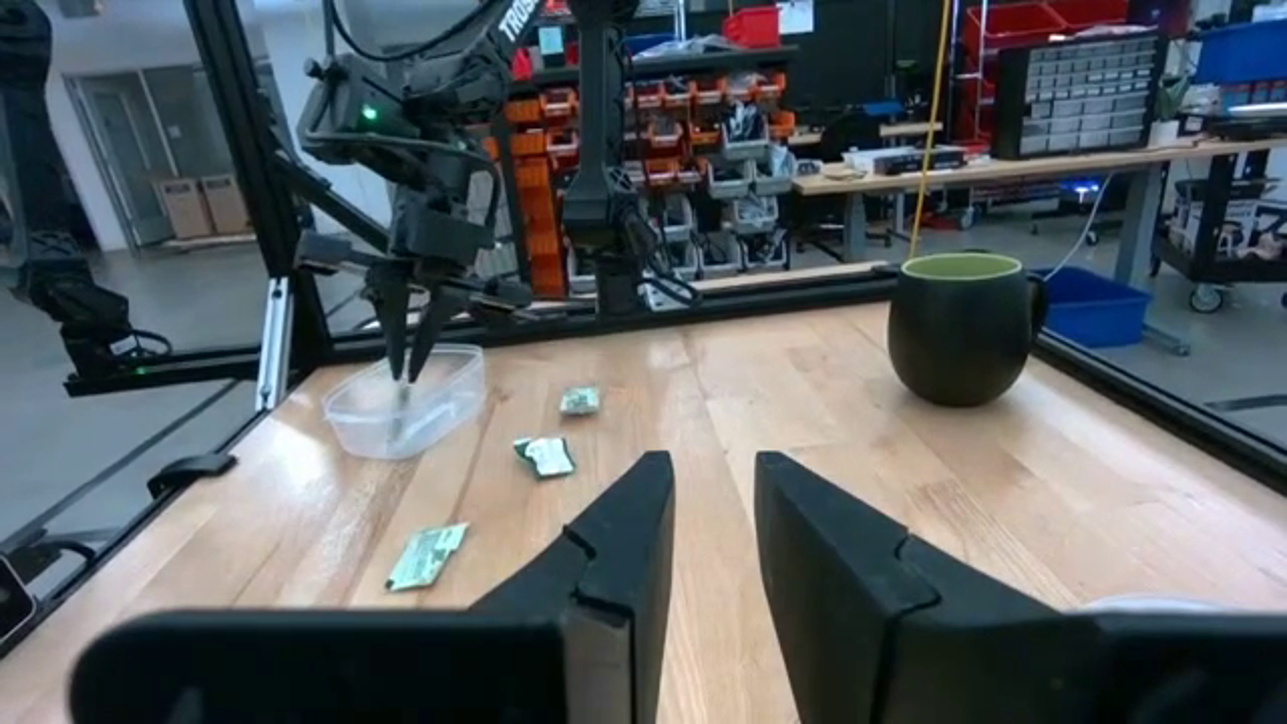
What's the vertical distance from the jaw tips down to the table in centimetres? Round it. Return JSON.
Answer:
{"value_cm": 19}
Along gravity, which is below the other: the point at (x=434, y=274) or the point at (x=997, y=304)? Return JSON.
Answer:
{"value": "point at (x=997, y=304)"}
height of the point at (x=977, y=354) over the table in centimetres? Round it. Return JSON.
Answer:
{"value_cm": 5}
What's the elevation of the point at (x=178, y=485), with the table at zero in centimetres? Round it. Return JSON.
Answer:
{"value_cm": 0}
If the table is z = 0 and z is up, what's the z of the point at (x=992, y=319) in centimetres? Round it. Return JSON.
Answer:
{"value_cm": 7}
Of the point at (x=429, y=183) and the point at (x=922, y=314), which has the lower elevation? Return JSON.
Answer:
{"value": "point at (x=922, y=314)"}
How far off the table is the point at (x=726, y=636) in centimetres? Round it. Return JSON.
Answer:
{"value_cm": 0}
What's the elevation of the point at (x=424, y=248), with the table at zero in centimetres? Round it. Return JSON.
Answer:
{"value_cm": 16}
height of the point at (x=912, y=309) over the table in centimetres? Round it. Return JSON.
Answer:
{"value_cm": 8}
